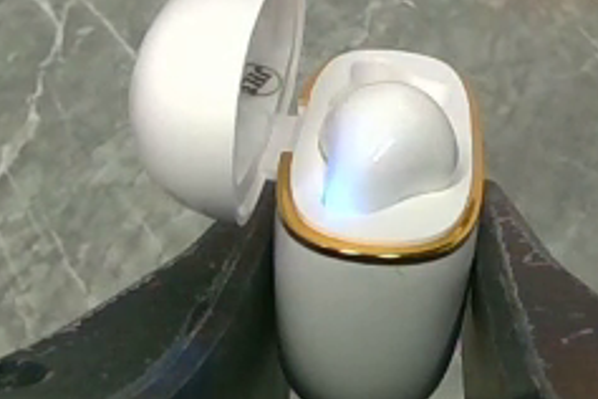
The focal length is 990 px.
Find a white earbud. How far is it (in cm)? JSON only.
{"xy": [387, 140], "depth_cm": 10.5}
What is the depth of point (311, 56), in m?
0.51
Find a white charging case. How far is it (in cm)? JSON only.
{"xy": [369, 291], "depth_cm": 9.8}
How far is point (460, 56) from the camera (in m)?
0.54
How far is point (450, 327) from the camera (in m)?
0.11
